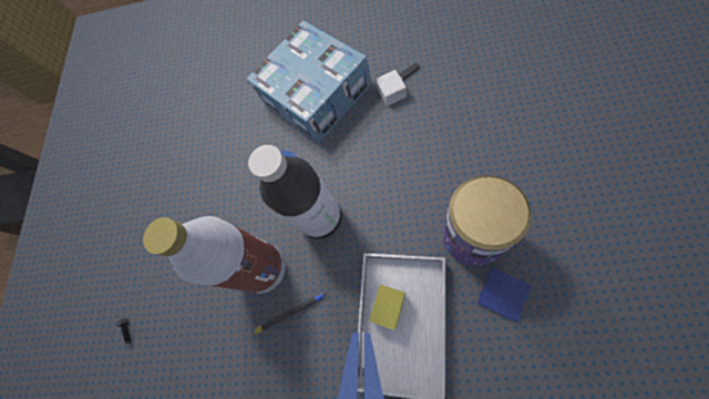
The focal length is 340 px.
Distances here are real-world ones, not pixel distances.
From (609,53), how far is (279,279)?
541mm

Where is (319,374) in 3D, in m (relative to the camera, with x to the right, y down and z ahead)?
(-0.041, 0.206, 0.403)

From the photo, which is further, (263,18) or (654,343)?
(263,18)

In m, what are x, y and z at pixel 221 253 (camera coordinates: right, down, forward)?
(-0.123, 0.050, 0.316)

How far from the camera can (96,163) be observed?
56.7cm

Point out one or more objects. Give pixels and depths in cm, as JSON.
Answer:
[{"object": "pen", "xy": [288, 314], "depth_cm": 42.5}, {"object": "tile", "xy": [504, 294], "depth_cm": 39.1}, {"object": "bottle", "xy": [295, 192], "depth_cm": 32.6}, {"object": "block", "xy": [387, 307], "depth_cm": 38.0}, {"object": "tray", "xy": [417, 327], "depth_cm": 39.8}, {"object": "can", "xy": [485, 220], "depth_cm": 31.9}]

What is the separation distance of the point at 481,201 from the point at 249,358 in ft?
1.088

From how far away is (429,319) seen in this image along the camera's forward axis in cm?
39.9

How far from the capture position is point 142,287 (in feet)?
1.574

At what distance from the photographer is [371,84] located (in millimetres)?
522

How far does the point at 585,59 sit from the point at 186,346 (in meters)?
0.660

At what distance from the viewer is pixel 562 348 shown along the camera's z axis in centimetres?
36.9

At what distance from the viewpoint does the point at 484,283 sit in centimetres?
40.4

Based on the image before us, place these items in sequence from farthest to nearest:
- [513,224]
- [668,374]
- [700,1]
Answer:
[700,1], [668,374], [513,224]

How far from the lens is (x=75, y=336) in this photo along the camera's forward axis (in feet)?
1.554

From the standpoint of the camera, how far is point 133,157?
1.829ft

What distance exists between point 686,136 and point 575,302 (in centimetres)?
25.0

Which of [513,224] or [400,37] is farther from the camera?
[400,37]
